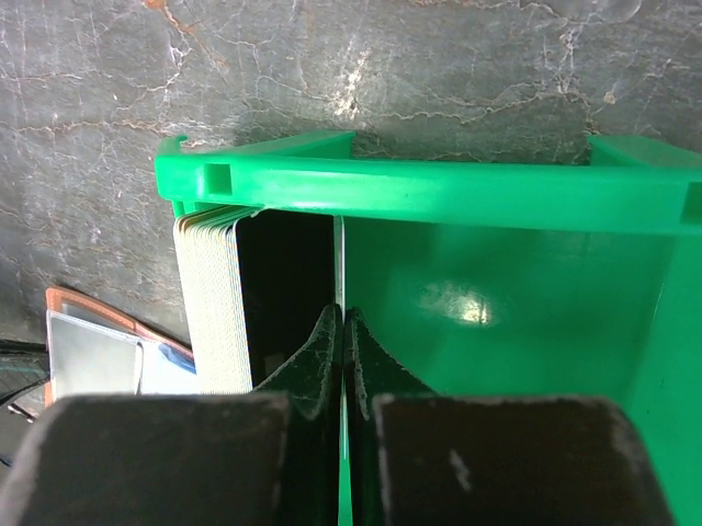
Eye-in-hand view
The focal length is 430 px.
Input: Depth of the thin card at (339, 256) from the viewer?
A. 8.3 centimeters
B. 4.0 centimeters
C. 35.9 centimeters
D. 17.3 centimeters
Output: D.
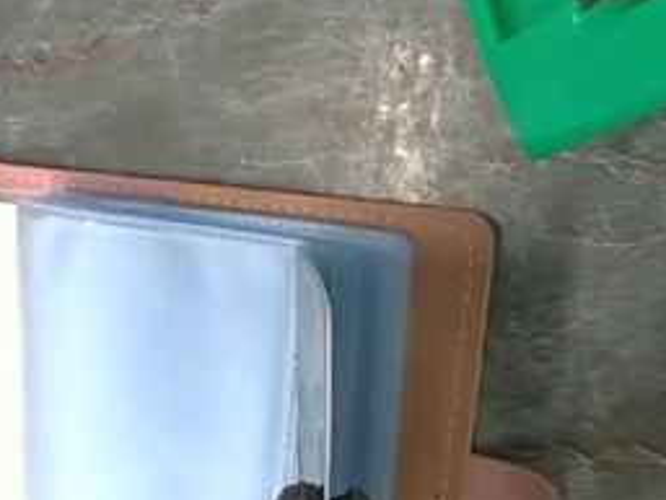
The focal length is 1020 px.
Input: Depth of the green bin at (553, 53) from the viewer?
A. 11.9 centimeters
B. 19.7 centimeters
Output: A.
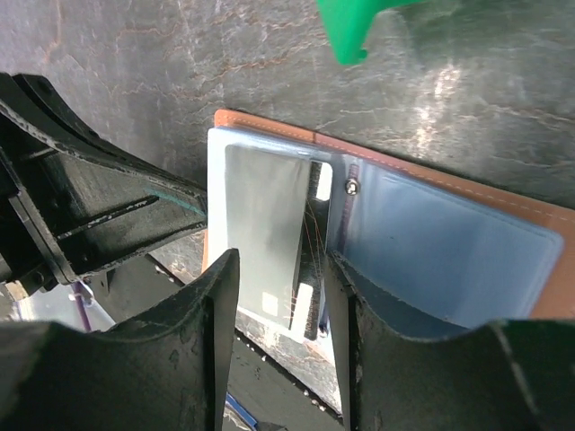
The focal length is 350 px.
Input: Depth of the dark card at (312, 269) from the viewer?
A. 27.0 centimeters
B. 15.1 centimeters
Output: B.
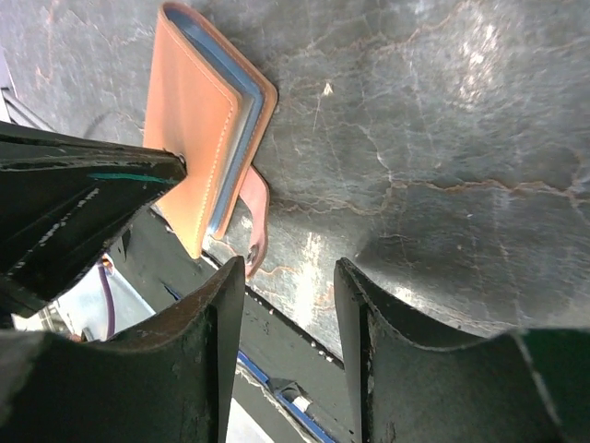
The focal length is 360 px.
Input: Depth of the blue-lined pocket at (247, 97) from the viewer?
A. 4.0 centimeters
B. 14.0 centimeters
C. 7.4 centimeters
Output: B.
